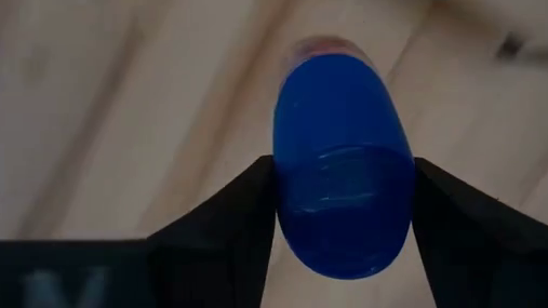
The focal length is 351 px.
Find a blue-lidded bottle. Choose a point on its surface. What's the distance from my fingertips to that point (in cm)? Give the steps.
Where the fingertips would meet: at (346, 178), depth ~ 11.0 cm
Blue-lidded bottle: at (342, 180), depth ~ 8.8 cm
Ahead = object depth - fingertip depth = 8.8 - 11.0 = -2.2 cm
Right of the fingertips ~ -0.3 cm
Down from the fingertips ~ -0.3 cm
Total distance = sqrt(ahead**2 + right**2 + down**2) = sqrt((-2.2)**2 + (-0.3)**2 + (-0.3)**2) = 2.2 cm
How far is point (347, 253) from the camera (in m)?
0.093
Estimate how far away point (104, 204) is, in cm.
22.5
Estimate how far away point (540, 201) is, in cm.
25.8
